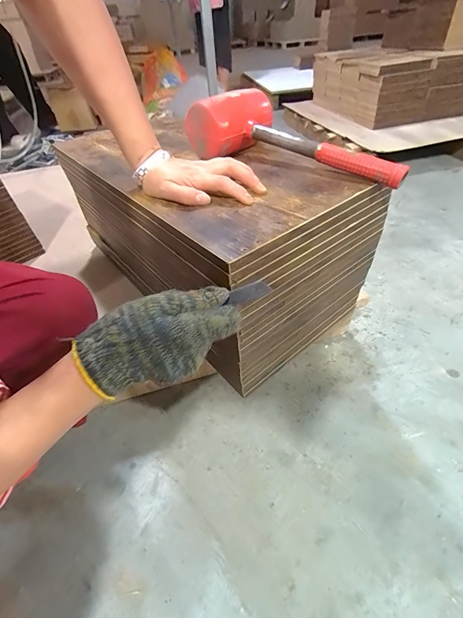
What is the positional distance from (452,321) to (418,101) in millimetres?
1371

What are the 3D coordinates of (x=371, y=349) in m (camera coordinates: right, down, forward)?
(0.317, 0.092, 0.661)

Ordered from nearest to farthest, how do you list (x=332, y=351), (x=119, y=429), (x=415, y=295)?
(x=119, y=429), (x=332, y=351), (x=415, y=295)

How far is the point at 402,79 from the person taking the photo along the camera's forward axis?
55.59 inches

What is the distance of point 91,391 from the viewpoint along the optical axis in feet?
0.745

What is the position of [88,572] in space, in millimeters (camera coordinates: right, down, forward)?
(-206, 381, 422)

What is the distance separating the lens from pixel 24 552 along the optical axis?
44.6cm

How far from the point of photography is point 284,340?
40.9 centimetres

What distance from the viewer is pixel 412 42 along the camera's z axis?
1854 millimetres

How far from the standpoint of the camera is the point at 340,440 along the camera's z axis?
20.50 inches

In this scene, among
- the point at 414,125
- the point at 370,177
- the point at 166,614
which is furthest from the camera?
the point at 414,125

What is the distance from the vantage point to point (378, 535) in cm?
42.7

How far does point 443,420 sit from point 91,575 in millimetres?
626

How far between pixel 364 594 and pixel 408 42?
288.6 cm

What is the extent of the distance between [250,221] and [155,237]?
0.446 ft

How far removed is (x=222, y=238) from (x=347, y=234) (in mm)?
168

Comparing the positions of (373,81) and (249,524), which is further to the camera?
(373,81)

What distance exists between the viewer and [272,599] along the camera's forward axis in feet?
1.277

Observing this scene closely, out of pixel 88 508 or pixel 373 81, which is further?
pixel 373 81

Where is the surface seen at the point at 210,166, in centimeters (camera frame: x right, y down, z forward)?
(-2.6, -17.6, 35.9)

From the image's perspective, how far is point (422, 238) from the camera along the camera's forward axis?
0.961 meters

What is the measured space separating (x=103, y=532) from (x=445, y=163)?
1834mm

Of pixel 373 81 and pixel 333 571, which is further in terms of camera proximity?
pixel 373 81
